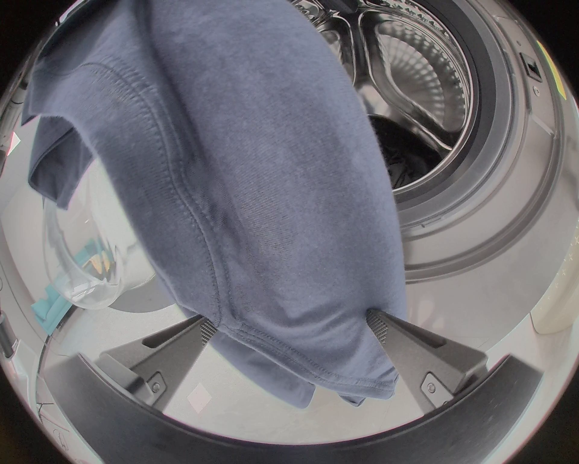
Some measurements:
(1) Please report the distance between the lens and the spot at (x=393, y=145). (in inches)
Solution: Somewhere near 11.8 in.
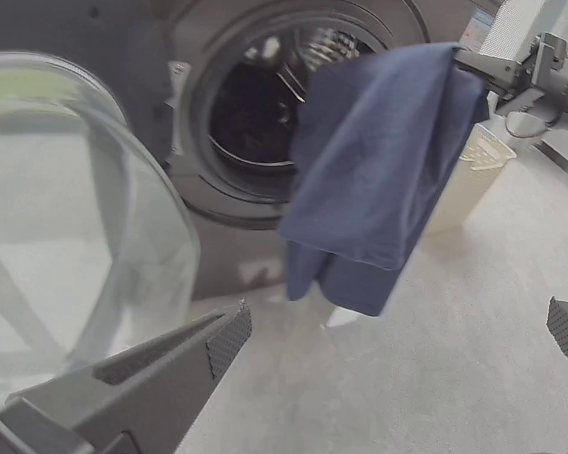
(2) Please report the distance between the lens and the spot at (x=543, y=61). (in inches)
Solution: Somewhere near 7.5 in.
